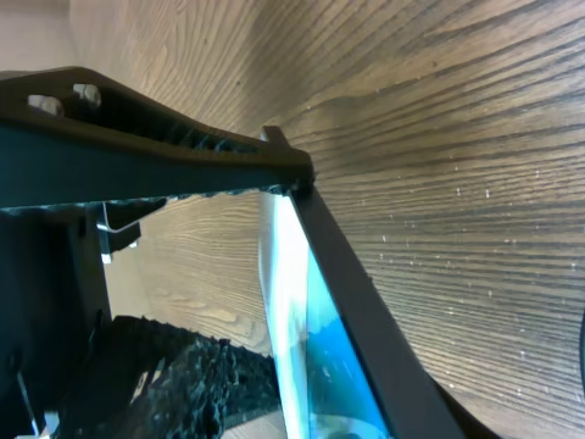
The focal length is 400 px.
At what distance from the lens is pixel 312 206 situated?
0.095 metres

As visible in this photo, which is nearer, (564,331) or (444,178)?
(564,331)

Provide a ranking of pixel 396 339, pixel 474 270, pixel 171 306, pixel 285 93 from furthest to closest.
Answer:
pixel 171 306 → pixel 285 93 → pixel 474 270 → pixel 396 339

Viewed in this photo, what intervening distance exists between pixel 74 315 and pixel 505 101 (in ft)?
0.554

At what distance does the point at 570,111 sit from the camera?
123 mm

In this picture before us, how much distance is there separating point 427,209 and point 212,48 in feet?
0.728

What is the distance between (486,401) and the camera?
180 mm

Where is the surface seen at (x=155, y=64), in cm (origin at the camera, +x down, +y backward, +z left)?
(-16.7, -42.6, 14.7)

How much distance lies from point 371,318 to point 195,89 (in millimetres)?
335

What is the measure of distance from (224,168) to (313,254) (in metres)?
0.030

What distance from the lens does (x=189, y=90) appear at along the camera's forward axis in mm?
368

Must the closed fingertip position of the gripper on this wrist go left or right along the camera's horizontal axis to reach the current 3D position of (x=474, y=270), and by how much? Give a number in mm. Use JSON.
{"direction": "right", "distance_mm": 76}

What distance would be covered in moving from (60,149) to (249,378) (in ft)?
0.321

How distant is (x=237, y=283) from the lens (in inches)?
15.70

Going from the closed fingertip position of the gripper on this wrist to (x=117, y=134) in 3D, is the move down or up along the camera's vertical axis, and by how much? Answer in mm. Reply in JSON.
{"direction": "up", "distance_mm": 52}

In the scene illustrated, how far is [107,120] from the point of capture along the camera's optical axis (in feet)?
0.358

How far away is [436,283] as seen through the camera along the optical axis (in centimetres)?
18.6

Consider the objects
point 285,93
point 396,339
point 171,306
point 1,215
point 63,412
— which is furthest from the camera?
point 171,306

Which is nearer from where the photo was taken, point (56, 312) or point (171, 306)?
point (56, 312)

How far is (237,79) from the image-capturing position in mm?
293

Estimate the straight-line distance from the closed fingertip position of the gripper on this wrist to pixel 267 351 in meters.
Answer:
0.297

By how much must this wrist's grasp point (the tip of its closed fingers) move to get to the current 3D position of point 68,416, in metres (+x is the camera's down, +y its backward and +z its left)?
(0.027, -0.030, 0.072)

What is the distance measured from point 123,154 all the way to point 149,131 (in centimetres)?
3.2

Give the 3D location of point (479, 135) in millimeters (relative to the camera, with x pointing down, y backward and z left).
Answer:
(-32, -151, -73)

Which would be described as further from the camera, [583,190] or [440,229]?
[440,229]

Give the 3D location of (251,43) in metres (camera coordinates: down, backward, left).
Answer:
(-0.118, -0.264, 0.027)

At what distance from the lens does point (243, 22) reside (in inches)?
10.51
